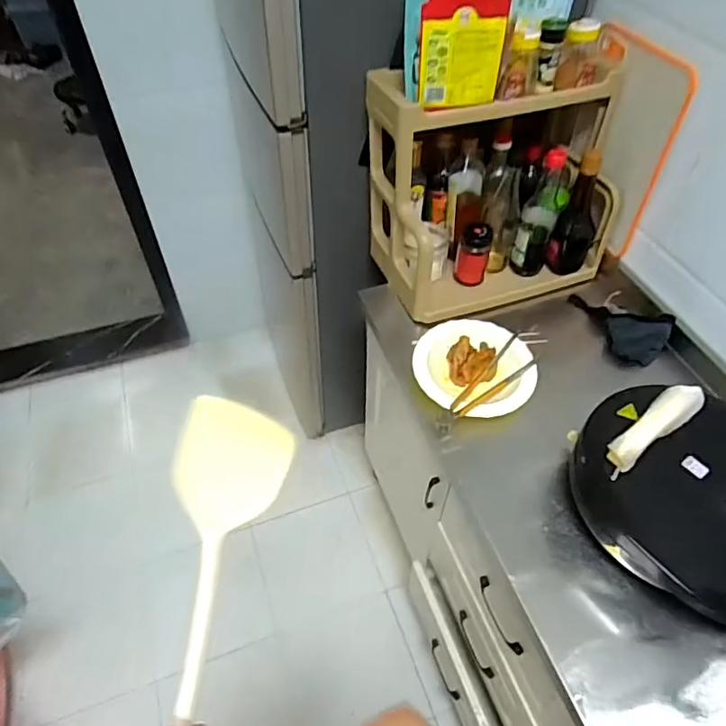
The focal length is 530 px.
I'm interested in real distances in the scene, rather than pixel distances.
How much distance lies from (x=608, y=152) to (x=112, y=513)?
1722mm

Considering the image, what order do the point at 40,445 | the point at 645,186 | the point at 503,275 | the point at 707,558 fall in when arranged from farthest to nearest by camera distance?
the point at 40,445
the point at 503,275
the point at 645,186
the point at 707,558

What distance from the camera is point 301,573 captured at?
1.464m

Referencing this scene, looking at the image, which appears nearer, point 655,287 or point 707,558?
point 707,558

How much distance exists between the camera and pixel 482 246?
38.08 inches

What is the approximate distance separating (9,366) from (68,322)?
0.782 ft

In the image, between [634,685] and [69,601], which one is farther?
[69,601]

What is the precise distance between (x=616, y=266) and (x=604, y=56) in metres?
0.364

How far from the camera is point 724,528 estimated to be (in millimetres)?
631

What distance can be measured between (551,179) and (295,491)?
3.793 feet

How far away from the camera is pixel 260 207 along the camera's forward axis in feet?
4.197

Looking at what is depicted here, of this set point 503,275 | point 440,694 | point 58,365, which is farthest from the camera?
point 58,365

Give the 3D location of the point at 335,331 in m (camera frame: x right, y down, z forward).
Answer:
(-0.082, -0.096, 1.579)

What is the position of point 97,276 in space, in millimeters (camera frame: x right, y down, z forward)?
(-1041, -338, 2063)

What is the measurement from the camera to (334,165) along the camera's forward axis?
1395 millimetres

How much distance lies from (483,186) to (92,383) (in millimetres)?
1409

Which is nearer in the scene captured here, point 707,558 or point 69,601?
point 707,558

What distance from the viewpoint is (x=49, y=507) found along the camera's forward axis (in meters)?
1.570

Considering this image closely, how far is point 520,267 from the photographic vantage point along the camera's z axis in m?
1.017

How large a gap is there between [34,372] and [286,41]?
4.794 feet

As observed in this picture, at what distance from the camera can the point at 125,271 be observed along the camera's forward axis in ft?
6.817

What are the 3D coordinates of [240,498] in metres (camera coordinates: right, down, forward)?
(-0.094, 0.104, 0.404)

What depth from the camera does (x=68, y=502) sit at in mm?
1618
